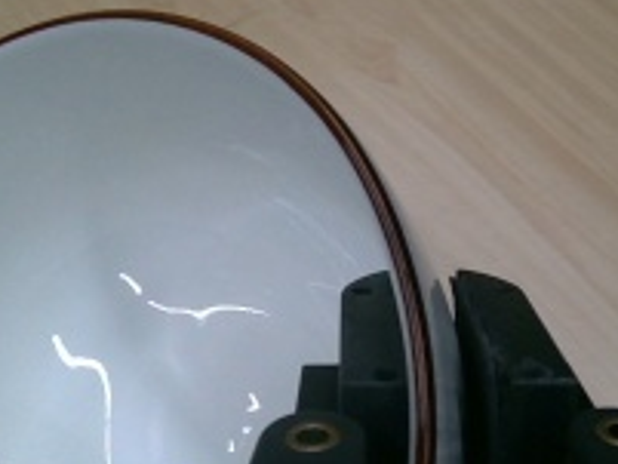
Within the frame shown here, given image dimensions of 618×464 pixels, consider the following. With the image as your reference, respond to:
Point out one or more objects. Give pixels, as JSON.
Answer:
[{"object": "bowl", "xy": [56, 373]}]

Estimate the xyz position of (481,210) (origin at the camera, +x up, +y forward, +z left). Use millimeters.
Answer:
(11, 334, -88)

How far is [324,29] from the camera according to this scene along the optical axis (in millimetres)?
392

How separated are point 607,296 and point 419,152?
0.120 meters

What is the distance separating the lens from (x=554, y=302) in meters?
0.309

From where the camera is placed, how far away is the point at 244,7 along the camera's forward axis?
1.320 ft

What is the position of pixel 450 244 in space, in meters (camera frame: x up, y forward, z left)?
(-0.006, 0.326, -0.070)

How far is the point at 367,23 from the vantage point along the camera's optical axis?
39.2 cm

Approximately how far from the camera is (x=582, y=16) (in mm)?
386

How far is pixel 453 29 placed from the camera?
38.7 cm

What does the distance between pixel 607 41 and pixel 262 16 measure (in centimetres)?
19.9

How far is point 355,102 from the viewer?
0.367m

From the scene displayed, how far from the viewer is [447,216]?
333 millimetres

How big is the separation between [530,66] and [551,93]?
2.1cm
